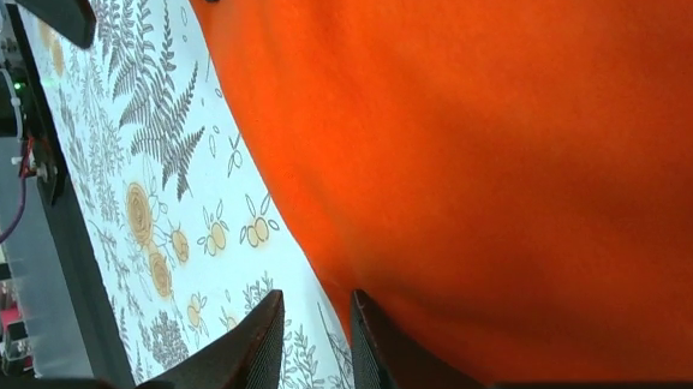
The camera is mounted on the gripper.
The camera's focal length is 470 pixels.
- Based on the image, should the gripper go left or right to approach the floral cloth at (191, 240)?
A. right
B. left
- B
- Relative to the camera, is the orange-red fabric at (471, 120) closer or farther than the floral cloth at (191, 240)?
A. closer
B. farther
- A
- Picture-wise, is the floral cloth at (191, 240) up or down from the orange-red fabric at (471, 120)?
A. up
B. down
- B
- Pretend the robot grabs the floral cloth at (191, 240) and brings it to the orange-red fabric at (471, 120). Does the gripper carry it left or right in the frame?
A. left
B. right
- B
